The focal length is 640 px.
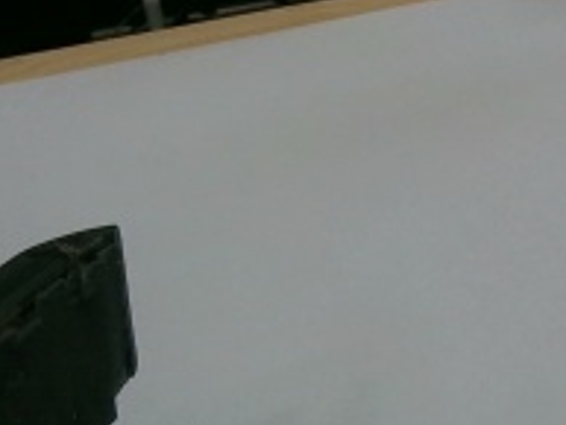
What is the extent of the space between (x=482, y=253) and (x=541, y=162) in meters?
0.073

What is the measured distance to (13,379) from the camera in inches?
2.73

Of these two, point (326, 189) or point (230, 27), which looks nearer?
point (326, 189)

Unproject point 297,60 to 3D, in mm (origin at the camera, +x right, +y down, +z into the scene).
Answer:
(10, -92, 391)

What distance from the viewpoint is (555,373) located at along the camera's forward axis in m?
0.184

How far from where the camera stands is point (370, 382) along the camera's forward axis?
192 millimetres

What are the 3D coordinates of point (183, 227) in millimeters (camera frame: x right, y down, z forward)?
(-39, 6, 266)

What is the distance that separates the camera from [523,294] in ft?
0.700

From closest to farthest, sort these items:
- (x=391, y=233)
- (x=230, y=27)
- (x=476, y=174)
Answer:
1. (x=391, y=233)
2. (x=476, y=174)
3. (x=230, y=27)

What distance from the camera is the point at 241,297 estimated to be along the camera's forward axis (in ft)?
0.750

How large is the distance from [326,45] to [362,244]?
199 mm

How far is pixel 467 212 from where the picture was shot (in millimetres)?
253

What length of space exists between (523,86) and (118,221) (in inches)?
8.72

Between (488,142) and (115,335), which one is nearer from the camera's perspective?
(115,335)

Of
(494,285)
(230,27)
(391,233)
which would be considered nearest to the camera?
(494,285)

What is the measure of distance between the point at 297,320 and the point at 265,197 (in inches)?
2.95

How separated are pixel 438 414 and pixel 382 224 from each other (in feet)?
0.302

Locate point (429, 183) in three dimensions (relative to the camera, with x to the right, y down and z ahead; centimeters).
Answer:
(6.4, -1.3, 27.4)

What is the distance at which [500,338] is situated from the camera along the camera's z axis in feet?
0.652

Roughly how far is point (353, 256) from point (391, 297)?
0.088 ft

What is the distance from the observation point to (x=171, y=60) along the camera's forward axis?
1.329 feet

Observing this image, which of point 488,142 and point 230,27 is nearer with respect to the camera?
point 488,142

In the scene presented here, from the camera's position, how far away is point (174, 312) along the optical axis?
8.93 inches
